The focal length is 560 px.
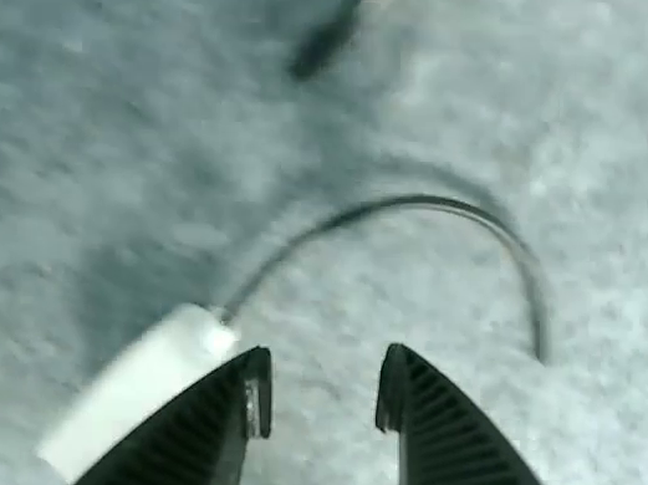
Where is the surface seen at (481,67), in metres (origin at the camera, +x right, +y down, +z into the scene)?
(0.036, -0.039, 0.129)

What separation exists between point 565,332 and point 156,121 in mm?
122

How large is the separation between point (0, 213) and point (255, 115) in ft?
0.232

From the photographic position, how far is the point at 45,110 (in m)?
0.133

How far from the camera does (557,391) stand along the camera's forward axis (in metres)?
0.163

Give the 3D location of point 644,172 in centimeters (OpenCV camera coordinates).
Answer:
(7.8, -1.7, 13.8)

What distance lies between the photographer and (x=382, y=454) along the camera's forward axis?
17.4 cm

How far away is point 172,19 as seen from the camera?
4.95 inches

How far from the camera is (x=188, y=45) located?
0.128 m

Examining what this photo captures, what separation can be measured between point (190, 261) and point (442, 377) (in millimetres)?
73

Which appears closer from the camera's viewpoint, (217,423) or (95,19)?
(217,423)

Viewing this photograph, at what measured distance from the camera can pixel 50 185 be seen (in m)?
0.139

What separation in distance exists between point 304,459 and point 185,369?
0.052 m

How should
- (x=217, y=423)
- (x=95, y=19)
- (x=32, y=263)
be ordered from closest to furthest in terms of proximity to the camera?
(x=217, y=423)
(x=95, y=19)
(x=32, y=263)

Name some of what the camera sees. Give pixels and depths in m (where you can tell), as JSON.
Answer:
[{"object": "black cable", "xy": [427, 200]}, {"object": "white block", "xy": [141, 384], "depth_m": 0.149}]

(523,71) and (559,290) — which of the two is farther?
(559,290)

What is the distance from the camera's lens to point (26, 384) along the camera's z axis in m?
0.162

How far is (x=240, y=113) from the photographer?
0.437ft
